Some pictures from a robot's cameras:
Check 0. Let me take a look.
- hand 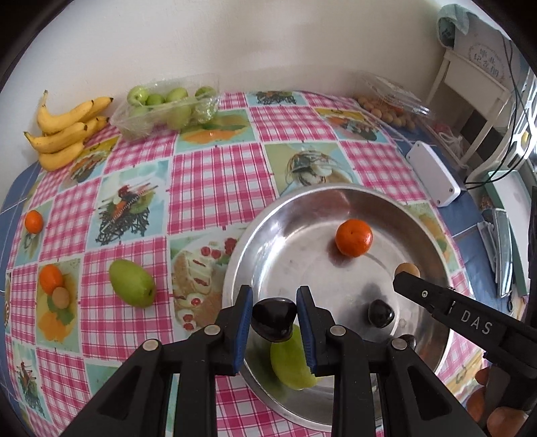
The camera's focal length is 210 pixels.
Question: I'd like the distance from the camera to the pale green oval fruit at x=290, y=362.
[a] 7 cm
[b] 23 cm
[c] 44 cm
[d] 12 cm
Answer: d

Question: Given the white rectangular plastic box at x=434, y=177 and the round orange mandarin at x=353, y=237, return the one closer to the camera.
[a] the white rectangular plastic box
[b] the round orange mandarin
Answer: b

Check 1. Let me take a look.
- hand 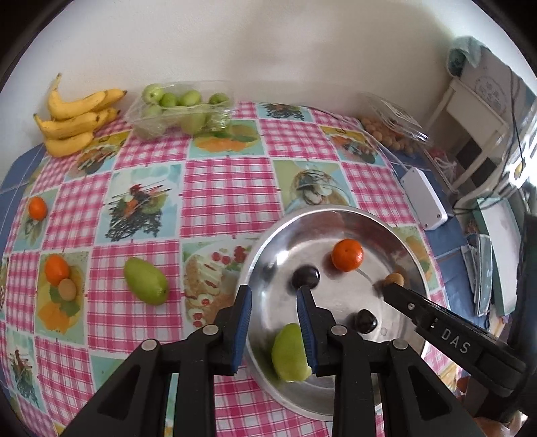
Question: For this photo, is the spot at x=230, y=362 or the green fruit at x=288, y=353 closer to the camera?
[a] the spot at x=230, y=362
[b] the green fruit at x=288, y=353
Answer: a

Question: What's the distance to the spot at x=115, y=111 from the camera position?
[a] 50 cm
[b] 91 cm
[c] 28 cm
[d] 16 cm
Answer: c

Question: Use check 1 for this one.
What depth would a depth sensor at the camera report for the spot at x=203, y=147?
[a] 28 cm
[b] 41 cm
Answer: a

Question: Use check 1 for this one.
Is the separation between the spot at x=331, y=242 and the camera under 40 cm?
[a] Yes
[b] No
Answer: a

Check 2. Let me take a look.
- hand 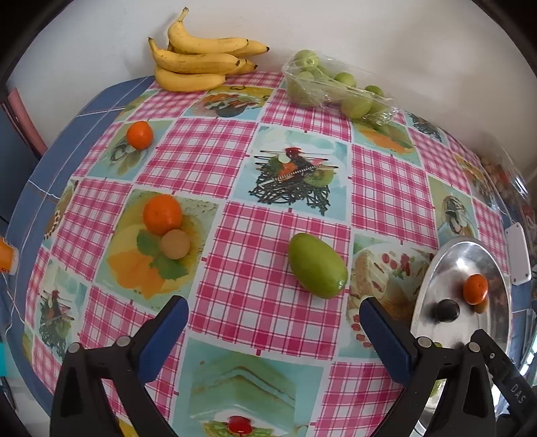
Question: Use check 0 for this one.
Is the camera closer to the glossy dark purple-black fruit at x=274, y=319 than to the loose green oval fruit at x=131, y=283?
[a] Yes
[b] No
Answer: a

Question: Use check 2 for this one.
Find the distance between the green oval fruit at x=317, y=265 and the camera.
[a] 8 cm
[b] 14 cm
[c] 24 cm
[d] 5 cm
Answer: b

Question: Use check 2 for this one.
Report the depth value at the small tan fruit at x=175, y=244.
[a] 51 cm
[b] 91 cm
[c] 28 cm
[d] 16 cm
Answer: d

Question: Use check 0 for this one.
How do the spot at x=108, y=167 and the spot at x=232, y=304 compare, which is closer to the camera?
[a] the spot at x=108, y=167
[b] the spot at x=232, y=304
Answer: b

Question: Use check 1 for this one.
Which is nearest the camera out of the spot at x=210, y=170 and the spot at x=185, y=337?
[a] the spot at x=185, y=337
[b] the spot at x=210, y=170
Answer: a

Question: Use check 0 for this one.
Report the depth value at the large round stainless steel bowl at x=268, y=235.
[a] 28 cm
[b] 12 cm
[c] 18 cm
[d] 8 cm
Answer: c

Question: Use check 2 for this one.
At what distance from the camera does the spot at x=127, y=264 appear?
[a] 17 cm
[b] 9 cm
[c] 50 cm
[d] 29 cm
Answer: a

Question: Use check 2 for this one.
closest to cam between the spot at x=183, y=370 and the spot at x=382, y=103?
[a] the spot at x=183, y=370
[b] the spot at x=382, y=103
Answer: a

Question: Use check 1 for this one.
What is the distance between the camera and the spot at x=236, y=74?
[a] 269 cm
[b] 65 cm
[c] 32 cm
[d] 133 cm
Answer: c

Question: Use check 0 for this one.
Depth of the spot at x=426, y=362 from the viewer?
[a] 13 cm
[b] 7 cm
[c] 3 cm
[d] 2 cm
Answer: a

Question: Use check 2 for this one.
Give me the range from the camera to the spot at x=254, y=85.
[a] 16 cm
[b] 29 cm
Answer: b

